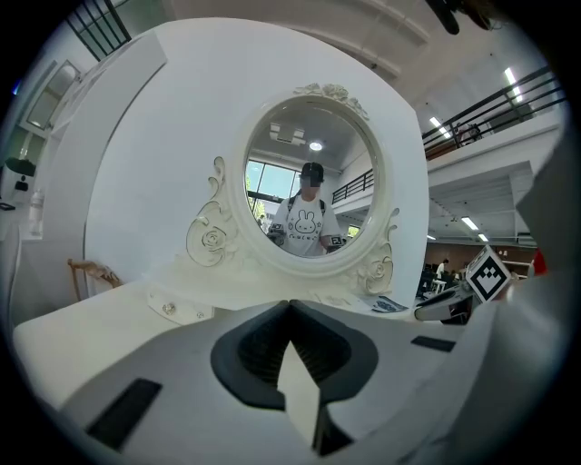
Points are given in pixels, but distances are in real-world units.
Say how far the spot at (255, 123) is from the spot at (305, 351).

roughly 49.2 centimeters

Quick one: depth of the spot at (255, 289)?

roughly 33.6 centimeters

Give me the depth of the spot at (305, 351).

roughly 8.1 centimeters

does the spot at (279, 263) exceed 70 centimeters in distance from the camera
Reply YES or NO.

NO

